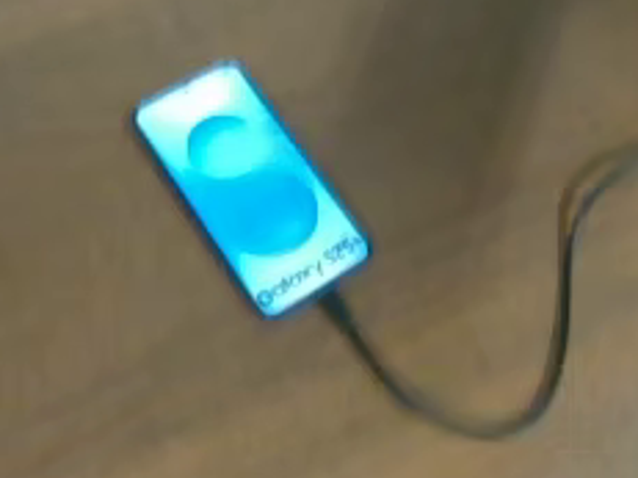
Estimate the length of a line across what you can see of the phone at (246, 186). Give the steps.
Actual span ≈ 7.3 cm
Opposite edges: (199, 218), (300, 152)
Span in the image = √((300 − 199)² + (218 − 152)²) = 121 px
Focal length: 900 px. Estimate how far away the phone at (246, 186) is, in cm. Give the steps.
Distance = focal length × actual span / span in the image = 900 × 7.3 / 121 = 54.3 cm
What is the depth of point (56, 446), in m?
0.46
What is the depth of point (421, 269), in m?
0.53
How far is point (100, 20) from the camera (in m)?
0.59
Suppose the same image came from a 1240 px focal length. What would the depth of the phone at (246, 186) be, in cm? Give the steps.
Distance = focal length × actual span / span in the image = 1240 × 7.3 / 121 = 74.8 cm
